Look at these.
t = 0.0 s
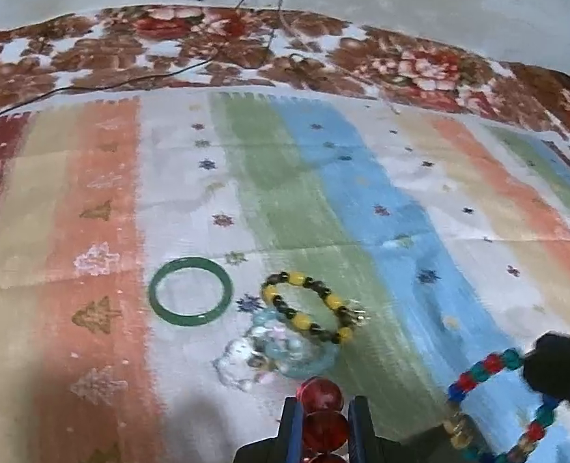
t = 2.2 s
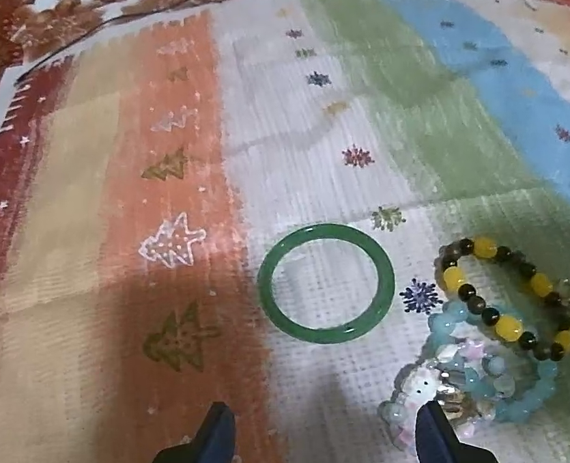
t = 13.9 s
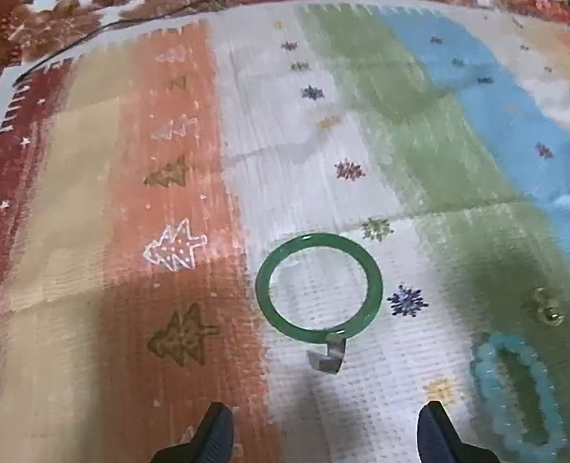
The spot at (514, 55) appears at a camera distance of 46.8 cm.
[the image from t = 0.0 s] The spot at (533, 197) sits 64.3 cm from the camera.
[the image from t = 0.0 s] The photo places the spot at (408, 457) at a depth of 8.2 cm.
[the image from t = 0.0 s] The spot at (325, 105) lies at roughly 74.6 cm from the camera.
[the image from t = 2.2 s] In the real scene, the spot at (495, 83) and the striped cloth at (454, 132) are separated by 10.7 cm, point to point.
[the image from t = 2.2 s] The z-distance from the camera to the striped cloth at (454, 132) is 30.6 cm.
